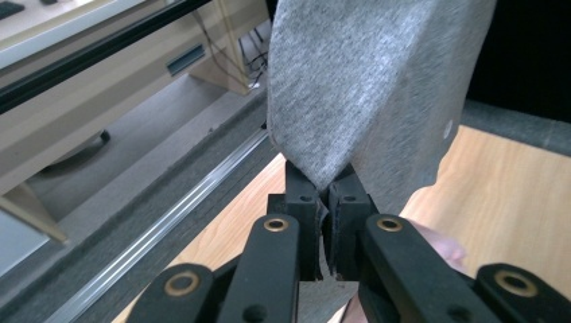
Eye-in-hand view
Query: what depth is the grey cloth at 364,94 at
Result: 8.6 centimetres.
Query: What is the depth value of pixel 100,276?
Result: 109.7 centimetres.
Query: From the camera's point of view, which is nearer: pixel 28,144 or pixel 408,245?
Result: Pixel 408,245.
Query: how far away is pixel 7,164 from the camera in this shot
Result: 100.6 centimetres.
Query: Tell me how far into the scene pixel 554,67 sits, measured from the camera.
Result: 102.4 centimetres.
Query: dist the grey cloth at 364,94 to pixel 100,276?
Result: 132.6 centimetres.
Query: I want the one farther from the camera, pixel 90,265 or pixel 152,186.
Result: Pixel 152,186.
